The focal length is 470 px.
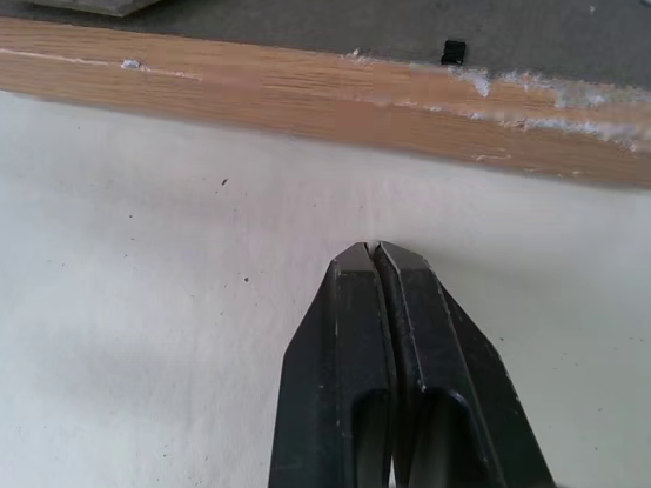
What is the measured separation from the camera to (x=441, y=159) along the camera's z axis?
0.348ft

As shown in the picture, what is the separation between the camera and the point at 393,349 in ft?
0.22

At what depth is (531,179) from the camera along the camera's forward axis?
104mm

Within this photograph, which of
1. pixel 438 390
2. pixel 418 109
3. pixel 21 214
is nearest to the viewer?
pixel 438 390

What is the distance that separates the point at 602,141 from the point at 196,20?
91mm

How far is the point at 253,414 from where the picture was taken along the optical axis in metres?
0.10

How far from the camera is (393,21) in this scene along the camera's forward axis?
0.10 meters

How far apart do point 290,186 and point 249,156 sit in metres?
0.01

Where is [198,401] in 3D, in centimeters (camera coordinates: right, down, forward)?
(-3.0, 3.7, 10.9)

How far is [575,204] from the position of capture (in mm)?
102

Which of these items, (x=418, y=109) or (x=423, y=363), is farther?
(x=418, y=109)

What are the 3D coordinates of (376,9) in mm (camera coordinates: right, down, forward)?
(11, -52, 100)

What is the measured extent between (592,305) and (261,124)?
8.5 cm

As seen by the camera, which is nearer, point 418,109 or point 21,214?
point 418,109

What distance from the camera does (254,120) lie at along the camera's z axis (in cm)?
10.9

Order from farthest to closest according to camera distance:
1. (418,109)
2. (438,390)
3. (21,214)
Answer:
(21,214)
(418,109)
(438,390)

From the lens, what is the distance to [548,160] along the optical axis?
3.85 inches

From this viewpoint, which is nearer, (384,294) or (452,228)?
(384,294)

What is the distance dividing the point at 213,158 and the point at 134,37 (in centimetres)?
3.3

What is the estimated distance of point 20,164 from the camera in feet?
0.42

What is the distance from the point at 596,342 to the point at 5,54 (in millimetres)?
152

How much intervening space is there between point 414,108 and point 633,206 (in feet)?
0.18

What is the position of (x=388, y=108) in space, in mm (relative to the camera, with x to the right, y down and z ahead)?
(13, -27, 92)
